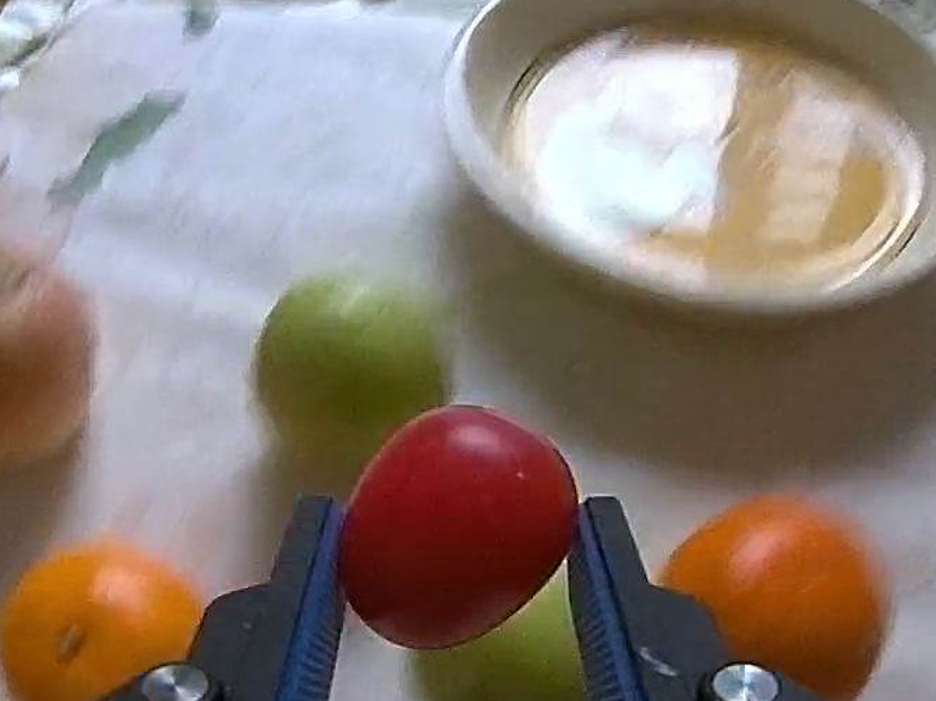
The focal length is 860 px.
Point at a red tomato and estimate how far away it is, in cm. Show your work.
Location: (461, 516)
Edges: (371, 625), (531, 433)
Size in pixels = sqrt((531 - 371)^2 + (625 - 433)^2) = 250 px
True size ≈ 3.4 cm
Distance = focal length * true size / size in pixels = 860 * 3.4 / 250 = 11.7 cm
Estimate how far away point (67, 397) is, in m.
0.23
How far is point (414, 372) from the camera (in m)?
0.22
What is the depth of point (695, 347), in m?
0.26
